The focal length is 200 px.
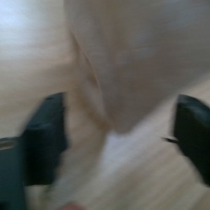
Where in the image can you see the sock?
[135,54]

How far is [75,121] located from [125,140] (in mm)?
34

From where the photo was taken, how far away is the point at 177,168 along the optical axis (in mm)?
130

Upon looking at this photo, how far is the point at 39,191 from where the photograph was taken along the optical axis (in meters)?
0.10

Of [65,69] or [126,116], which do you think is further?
[65,69]

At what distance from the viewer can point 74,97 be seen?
0.14m

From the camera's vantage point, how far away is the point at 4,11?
0.16m

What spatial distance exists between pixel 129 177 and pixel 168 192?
0.03 m

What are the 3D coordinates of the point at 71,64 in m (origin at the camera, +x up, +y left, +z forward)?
(0.031, 0.025, 0.153)

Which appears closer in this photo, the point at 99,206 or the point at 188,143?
the point at 188,143

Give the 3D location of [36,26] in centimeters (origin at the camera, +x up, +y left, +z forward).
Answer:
(6.5, 5.7, 16.5)

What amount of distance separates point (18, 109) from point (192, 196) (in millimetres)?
119

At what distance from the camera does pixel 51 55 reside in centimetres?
15.2

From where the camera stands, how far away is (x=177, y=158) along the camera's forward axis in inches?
5.30

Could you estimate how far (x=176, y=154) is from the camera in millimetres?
136

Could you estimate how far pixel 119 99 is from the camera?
0.381 ft

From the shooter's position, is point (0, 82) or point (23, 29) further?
point (23, 29)

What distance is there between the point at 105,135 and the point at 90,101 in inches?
1.06
